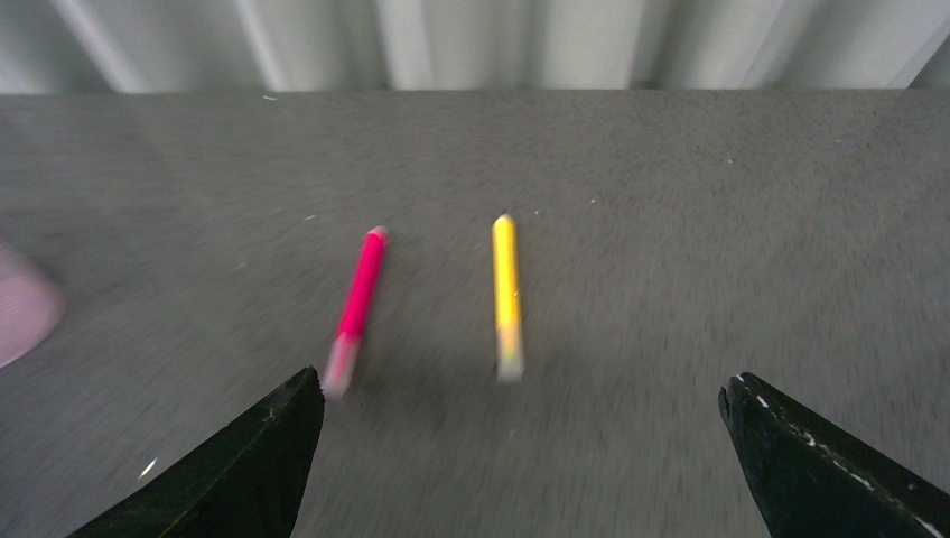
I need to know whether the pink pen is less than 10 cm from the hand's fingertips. no
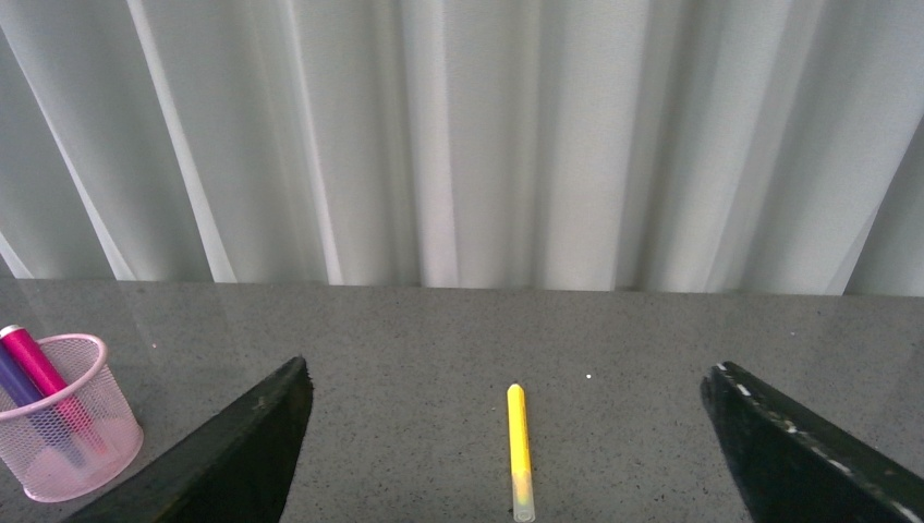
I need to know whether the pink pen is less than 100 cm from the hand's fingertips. yes
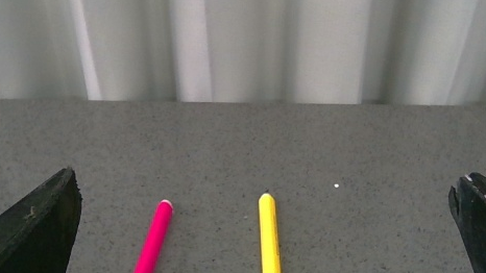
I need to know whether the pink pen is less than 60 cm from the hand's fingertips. yes
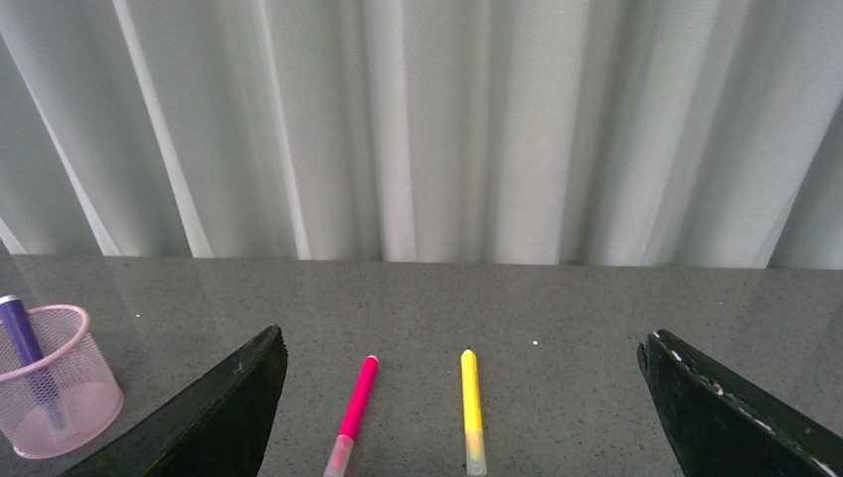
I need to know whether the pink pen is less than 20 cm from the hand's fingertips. no
